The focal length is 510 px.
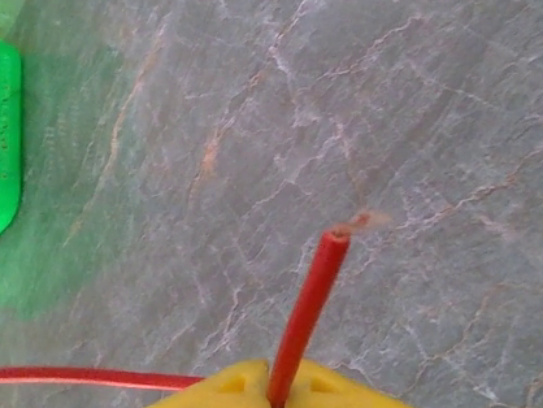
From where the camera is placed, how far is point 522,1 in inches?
5.87

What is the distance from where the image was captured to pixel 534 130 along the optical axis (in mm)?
143

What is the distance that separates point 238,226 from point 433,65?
0.11m

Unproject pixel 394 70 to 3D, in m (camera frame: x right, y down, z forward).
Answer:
(0.044, -0.048, 0.181)

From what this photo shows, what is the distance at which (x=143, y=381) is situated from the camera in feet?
0.91

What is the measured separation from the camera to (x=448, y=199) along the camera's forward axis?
6.29 inches

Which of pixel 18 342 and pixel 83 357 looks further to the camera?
pixel 18 342

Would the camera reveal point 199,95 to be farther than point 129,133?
No

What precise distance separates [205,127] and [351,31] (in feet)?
0.32

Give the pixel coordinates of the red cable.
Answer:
(309, 308)

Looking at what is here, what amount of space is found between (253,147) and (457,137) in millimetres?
100

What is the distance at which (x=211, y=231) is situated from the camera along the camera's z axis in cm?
25.1

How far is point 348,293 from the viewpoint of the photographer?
184mm

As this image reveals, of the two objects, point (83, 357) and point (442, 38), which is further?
point (83, 357)

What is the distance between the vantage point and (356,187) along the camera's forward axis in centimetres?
18.7

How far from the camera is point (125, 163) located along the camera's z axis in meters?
0.33

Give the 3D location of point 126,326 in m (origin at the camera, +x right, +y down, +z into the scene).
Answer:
(-0.085, 0.072, 0.300)

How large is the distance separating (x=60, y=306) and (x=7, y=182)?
14.9cm
